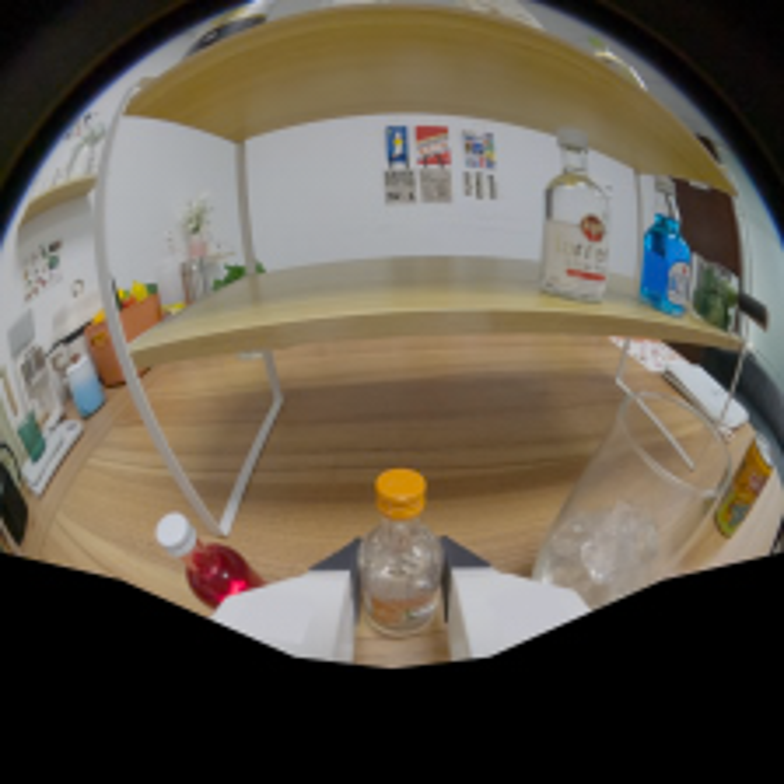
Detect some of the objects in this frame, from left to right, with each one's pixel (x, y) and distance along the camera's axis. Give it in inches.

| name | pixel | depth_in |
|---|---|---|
| red bottle white cap | [176, 533] | 3.6 |
| ice cube | [572, 533] | 3.9 |
| clear glass liquor bottle | [575, 239] | 4.3 |
| ice cube | [621, 544] | 2.8 |

